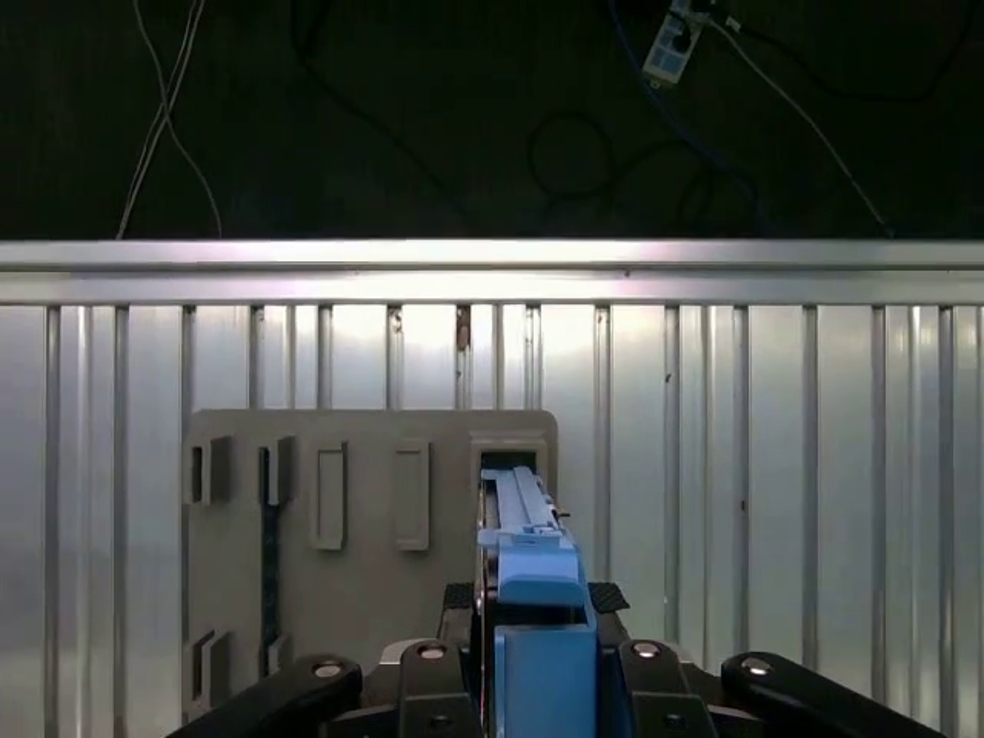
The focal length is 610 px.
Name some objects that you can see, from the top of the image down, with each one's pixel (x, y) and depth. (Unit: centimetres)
- white power strip: [664, 65]; 115.7 cm
- gray plastic tray: [345, 532]; 33.3 cm

